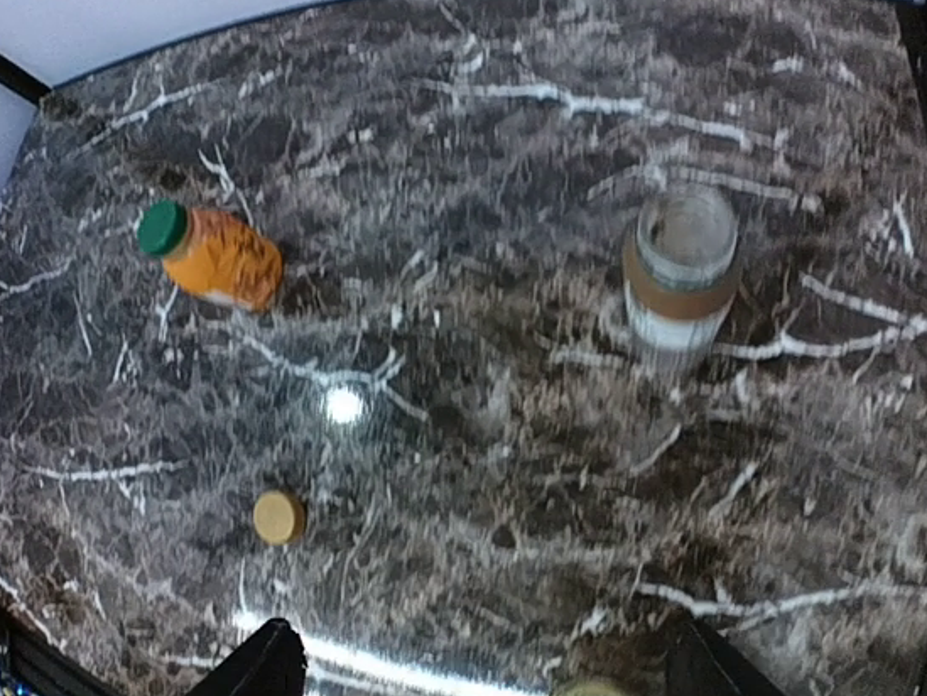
Considering only the image, should the orange bottle @ (215,257) be slid left or right to align with the gripper?
Right.

Up or down in the image: which way must the tan-brown cap @ (277,511) move to reach the orange bottle @ (215,257)?
Up.

Would the gripper need to travel left to come in line with the tan-brown cap @ (277,511), which stays still?
Yes.

If we drive the gripper forward 0.1m, do the fingertips go past the point where they'd be even with the tan-brown cap @ (277,511)?
No.

